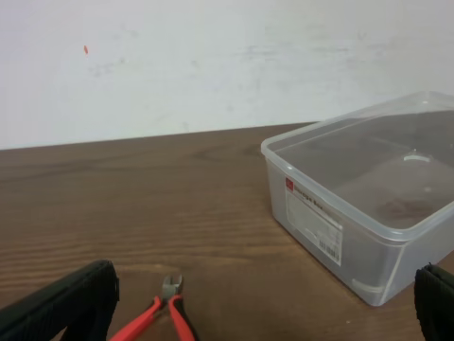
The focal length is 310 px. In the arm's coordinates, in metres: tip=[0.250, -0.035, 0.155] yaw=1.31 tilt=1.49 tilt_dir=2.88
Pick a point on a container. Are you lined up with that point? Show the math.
Container: at (395, 175)
Spot straight below the gripper: below the picture
Gap right in the picture ≈ 0.185 m
Gap up in the picture ≈ 0.319 m
Picture right, in the arm's axes = (cos(yaw), sin(yaw)) = (cos(1.31), sin(1.31)) = (0.258, 0.966)
Picture up, in the arm's axes = (-sin(yaw), cos(yaw)) = (-0.966, 0.258)
Move = gap right * picture right + gap up * picture up = 0.185 * (0.258, 0.966) + 0.319 * (-0.966, 0.258) = (-0.260, 0.261) m
New position = tip + move = (0.250, -0.035) + (-0.260, 0.261) = (-0.010, 0.226) m
Length of the move = sqrt((-0.260)^2 + 0.261^2) = 0.368 m
Lined up (within 0.02 m)? 0.368 >= 0.02, so no
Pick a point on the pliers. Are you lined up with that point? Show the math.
Pliers: at (171, 297)
Spot straight below the gripper: below the picture
Gap right in the picture ≈ -0.090 m
Gap up in the picture ≈ 0.114 m
Picture right, in the arm's axes = (cos(yaw), sin(yaw)) = (cos(1.31), sin(1.31)) = (0.258, 0.966)
Picture up, in the arm's axes = (-sin(yaw), cos(yaw)) = (-0.966, 0.258)
Move = gap right * picture right + gap up * picture up = -0.090 * (0.258, 0.966) + 0.114 * (-0.966, 0.258) = (-0.133, -0.058) m
New position = tip + move = (0.250, -0.035) + (-0.133, -0.058) = (0.117, -0.093) m
Length of the move = sqrt((-0.133)^2 + (-0.058)^2) = 0.145 m
Lined up (within 0.02 m)? 0.145 >= 0.02, so no
